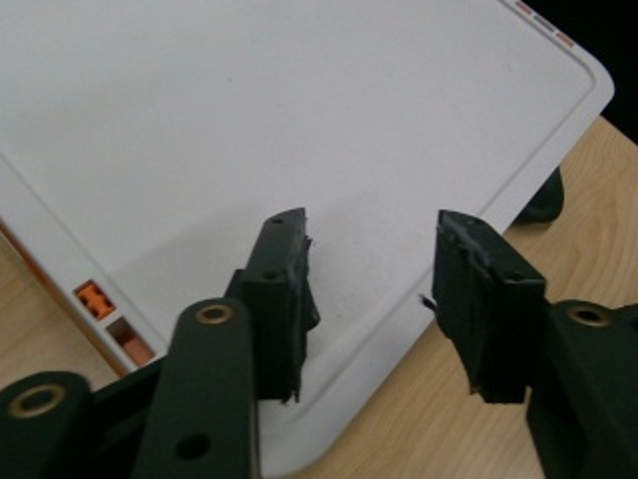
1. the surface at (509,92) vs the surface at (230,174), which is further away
the surface at (509,92)
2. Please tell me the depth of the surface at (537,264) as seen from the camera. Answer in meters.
0.365 m
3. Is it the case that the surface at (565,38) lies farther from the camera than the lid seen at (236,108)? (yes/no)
yes
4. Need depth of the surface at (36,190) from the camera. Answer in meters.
0.114 m
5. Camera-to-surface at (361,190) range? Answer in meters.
0.142 m
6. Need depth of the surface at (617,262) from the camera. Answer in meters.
0.390 m
